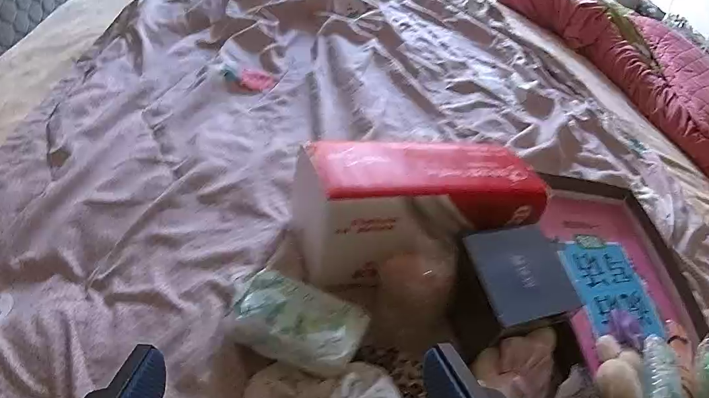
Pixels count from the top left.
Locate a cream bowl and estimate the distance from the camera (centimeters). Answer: This photo doesn't show any cream bowl.
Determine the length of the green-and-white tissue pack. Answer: Maybe 7.2cm.
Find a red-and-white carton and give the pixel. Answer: (x=407, y=203)
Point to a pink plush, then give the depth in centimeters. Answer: (x=518, y=354), 20.7cm
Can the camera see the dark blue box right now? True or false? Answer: true
